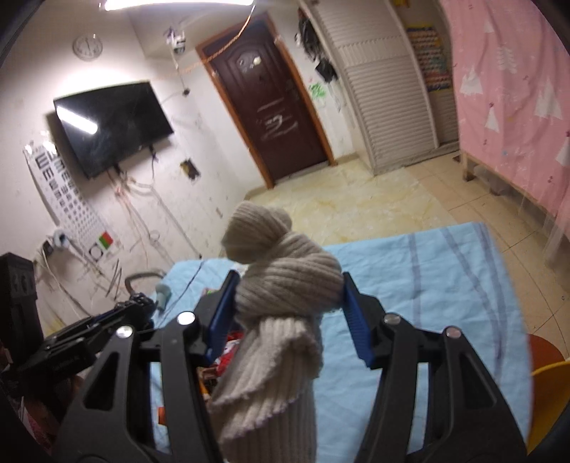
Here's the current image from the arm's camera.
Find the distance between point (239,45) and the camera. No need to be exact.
Around 183 centimeters.
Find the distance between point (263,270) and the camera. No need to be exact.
Around 10 centimeters.
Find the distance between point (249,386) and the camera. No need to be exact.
Around 7 centimeters.
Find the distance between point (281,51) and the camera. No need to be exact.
Around 181 centimeters.
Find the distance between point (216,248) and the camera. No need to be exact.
Around 180 centimeters.
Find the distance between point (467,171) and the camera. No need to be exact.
Around 124 centimeters.
